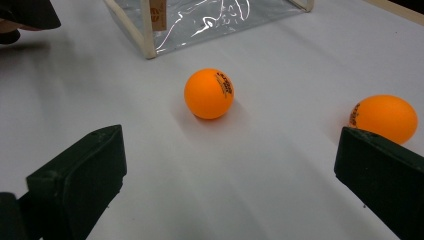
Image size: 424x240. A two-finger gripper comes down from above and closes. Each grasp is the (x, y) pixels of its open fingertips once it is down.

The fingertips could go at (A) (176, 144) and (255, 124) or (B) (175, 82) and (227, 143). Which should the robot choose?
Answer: B

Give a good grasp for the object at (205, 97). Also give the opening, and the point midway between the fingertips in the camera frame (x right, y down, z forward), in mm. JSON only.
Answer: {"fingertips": [[179, 89], [243, 120]], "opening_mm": 63, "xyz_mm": [-2, -13, 183]}

